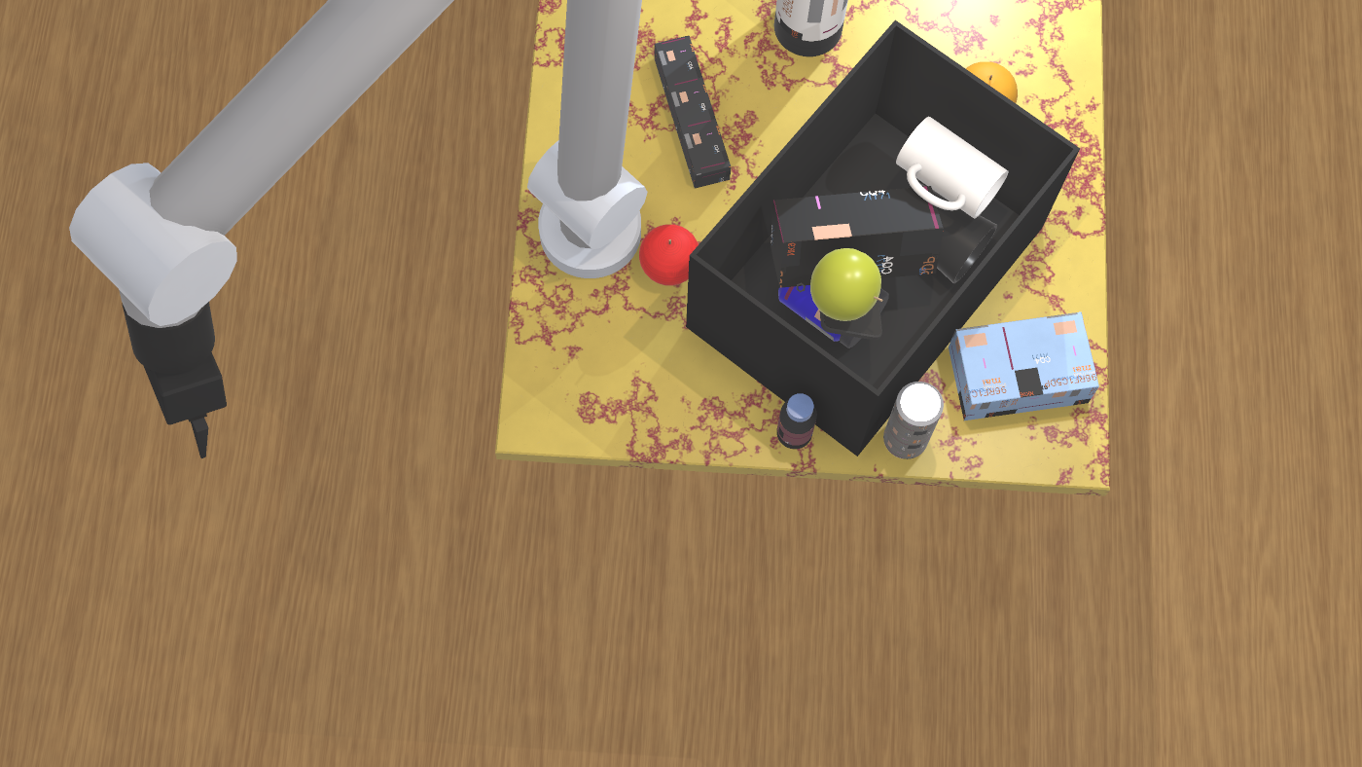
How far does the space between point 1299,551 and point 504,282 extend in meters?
1.398

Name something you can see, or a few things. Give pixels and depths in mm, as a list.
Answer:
- mug (949, 169): 2174 mm

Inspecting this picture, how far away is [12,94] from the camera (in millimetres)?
3346

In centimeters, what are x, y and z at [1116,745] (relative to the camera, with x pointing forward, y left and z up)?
(299.5, -68.9, -57.2)

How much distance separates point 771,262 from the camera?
2315mm

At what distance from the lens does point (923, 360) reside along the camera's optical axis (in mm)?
2176

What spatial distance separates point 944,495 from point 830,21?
104.0 cm

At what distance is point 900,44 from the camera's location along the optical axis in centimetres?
220.7

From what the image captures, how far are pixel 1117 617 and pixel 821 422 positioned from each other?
3.440 ft

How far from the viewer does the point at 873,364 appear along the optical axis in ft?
7.458

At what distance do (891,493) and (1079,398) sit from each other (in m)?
0.911

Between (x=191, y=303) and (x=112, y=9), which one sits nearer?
(x=191, y=303)

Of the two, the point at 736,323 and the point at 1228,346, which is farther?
the point at 1228,346

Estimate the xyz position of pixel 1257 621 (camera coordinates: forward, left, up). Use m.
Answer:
(3.064, -0.934, -0.385)

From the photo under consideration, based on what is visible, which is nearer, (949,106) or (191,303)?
(191,303)

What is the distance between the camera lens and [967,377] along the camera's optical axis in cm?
220.7

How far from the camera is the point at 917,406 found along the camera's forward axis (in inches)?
83.38

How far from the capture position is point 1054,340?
2224mm
